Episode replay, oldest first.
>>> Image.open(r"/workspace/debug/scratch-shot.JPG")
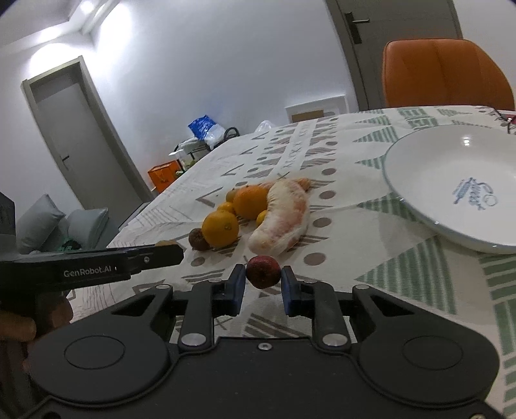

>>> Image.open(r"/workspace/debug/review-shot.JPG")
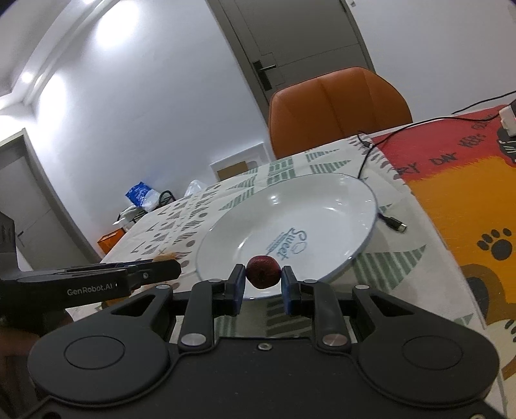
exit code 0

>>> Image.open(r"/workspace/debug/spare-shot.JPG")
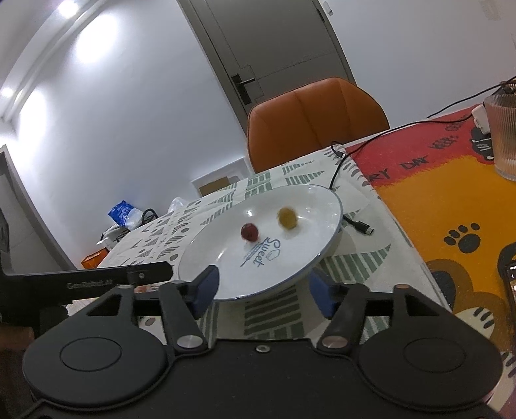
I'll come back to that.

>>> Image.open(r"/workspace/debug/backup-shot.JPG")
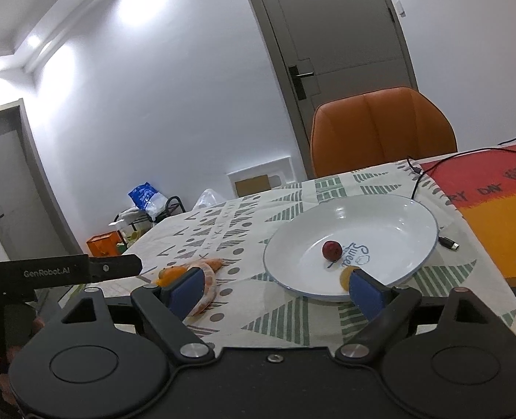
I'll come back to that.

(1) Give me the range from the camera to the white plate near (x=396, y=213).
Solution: Approximately 32 cm
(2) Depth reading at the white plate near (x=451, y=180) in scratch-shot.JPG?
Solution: Approximately 19 cm
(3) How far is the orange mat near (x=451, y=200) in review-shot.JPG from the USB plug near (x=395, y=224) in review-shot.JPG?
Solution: Approximately 9 cm
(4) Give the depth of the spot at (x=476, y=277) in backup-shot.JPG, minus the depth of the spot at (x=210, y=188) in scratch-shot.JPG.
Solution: -18 cm
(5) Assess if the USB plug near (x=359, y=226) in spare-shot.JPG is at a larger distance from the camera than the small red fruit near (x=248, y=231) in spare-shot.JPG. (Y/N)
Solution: N
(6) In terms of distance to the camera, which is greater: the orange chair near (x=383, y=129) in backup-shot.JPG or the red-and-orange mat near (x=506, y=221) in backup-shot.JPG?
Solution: The orange chair
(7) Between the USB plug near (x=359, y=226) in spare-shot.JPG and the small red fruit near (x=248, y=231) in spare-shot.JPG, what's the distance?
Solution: Approximately 14 cm
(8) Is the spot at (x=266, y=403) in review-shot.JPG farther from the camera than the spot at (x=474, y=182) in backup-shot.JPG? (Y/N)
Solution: N
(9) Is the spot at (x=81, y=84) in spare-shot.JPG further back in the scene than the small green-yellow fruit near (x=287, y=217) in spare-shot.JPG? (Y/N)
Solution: Y
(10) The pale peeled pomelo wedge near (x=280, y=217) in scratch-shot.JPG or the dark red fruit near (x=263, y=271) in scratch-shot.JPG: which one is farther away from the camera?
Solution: The pale peeled pomelo wedge
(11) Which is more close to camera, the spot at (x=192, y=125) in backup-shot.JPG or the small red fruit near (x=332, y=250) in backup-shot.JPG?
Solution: The small red fruit near (x=332, y=250) in backup-shot.JPG
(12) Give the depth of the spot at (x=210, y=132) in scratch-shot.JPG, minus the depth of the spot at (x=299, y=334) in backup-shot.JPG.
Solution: 159 cm
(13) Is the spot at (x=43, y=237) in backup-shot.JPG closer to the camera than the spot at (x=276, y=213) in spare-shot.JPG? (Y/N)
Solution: N
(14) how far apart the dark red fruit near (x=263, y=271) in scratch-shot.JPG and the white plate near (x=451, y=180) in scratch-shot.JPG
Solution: Approximately 21 cm
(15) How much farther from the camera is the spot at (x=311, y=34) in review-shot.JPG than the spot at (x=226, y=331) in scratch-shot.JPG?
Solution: 111 cm
